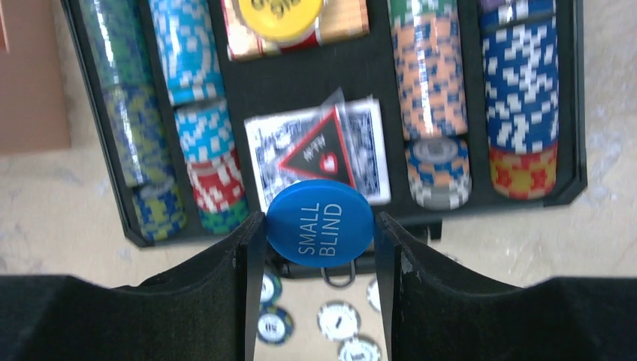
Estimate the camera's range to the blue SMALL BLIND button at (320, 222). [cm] 14.5 centimetres
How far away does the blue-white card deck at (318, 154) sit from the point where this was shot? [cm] 20.7 centimetres
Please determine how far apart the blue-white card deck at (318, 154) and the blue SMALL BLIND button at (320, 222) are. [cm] 7.1 centimetres
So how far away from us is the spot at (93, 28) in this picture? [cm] 21.5 centimetres
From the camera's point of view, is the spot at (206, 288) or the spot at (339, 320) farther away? the spot at (339, 320)
